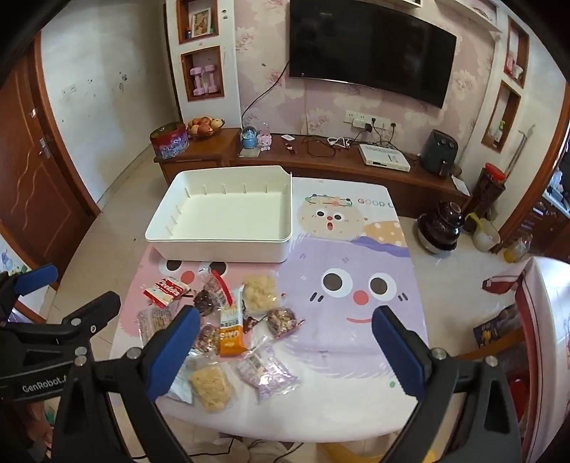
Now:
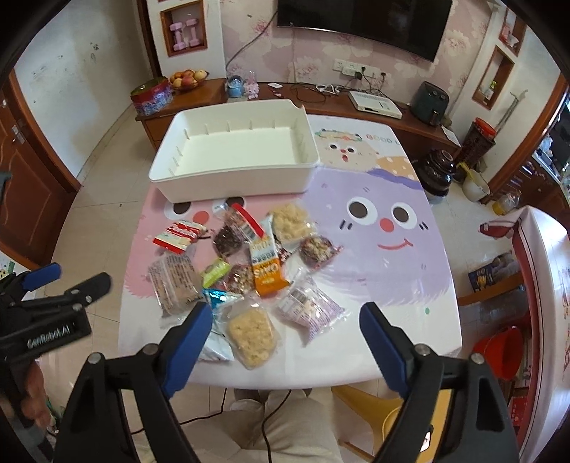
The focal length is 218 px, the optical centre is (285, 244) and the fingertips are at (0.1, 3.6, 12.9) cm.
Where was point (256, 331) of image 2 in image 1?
[212, 384]
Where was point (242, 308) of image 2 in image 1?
[204, 363]
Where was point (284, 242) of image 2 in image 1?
[251, 311]
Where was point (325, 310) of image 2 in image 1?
[275, 377]
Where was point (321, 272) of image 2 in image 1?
[284, 341]
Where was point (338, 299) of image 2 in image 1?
[295, 368]
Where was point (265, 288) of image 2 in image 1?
[227, 350]
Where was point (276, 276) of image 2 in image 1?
[236, 341]
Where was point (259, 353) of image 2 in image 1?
[215, 402]
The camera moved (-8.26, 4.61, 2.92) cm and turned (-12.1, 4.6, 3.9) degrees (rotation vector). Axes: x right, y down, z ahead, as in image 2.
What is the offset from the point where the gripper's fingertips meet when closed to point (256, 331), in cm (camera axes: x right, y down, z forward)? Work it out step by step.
Match in image 1: (212, 384)
Lens distortion: too large to triangulate
Estimated depth ≈ 26.8 cm
Right of the camera ≈ -3.8 cm
Down from the camera ≈ 11.4 cm
Offset = (right, down, depth) - fingertips = (-3.8, 11.4, 26.8) - (0.1, 3.6, 12.9) = (-3.9, 7.8, 13.9) cm
Between the fingers? no
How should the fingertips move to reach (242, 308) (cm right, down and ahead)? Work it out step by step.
Match in image 1: (204, 363)
Lens distortion: too large to triangulate
Estimated depth ≈ 26.8 cm
Right of the camera ≈ -5.6 cm
Down from the camera ≈ 8.2 cm
Offset = (right, down, depth) - fingertips = (-5.6, 8.2, 26.8) - (0.1, 3.6, 12.9) = (-5.7, 4.6, 13.9) cm
Between the fingers? no
